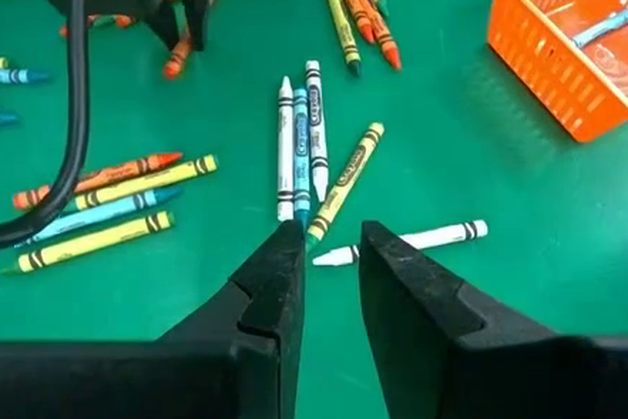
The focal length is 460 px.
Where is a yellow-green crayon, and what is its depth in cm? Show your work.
Position in the image: (158, 221)
Edge pixels: (5, 269), (172, 217)
Apparent span = √((172 - 5)² + (269 - 217)²) = 175 px
True span ≈ 9.1 cm
Depth = focal length · true span / apparent span = 460 · 9.1 / 175 = 23.9 cm
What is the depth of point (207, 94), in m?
0.288
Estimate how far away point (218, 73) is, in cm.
29.5
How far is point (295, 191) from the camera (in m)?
0.252
